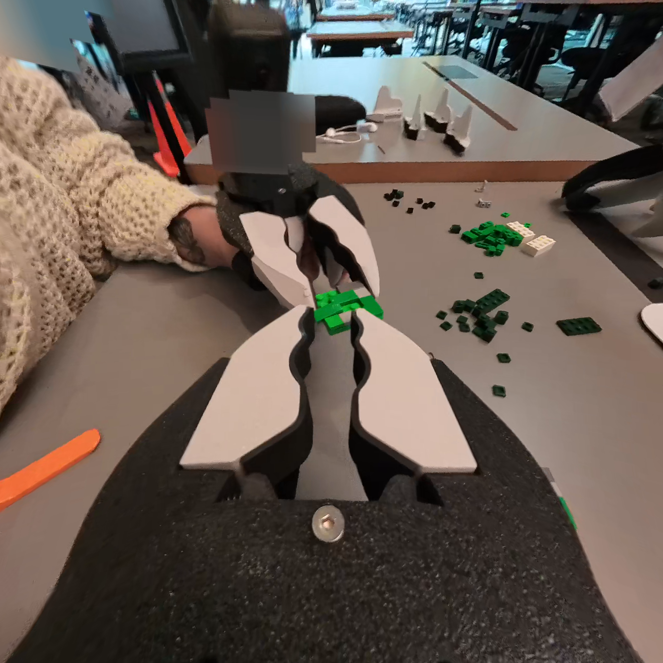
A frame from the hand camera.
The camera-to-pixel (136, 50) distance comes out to 47 cm.
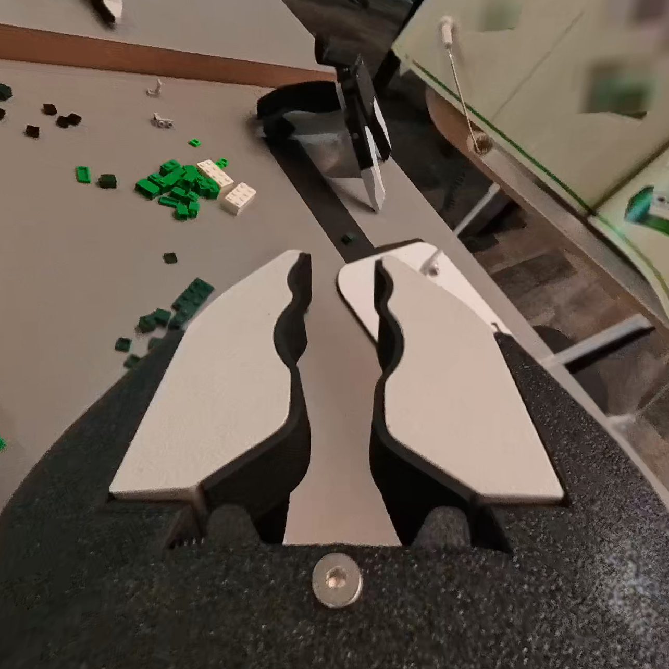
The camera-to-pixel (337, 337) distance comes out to 35 cm.
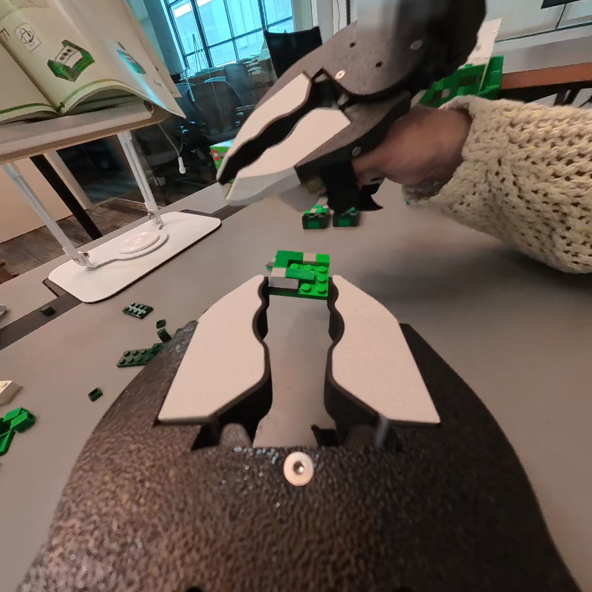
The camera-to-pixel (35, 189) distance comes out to 264 cm.
